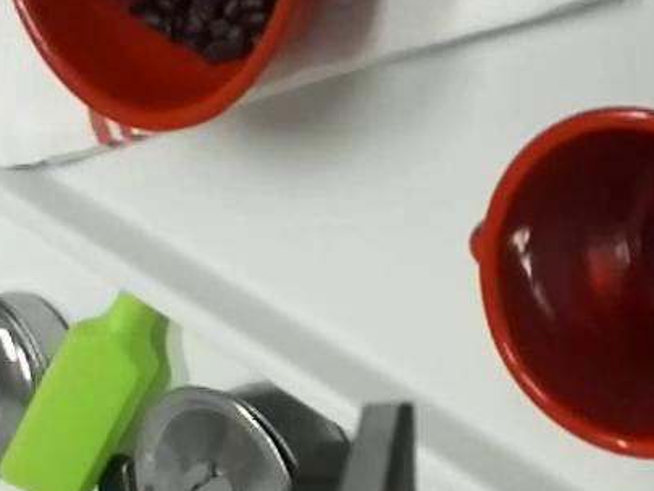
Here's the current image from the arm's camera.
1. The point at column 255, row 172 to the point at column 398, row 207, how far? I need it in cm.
7.3
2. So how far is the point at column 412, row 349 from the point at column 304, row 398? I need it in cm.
4.8
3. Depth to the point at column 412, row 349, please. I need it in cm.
45.0
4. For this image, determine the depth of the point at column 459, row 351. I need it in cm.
43.4
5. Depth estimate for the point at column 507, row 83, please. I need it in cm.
39.8
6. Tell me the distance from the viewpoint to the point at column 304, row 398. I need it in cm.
46.4
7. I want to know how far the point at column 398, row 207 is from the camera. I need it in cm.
44.2
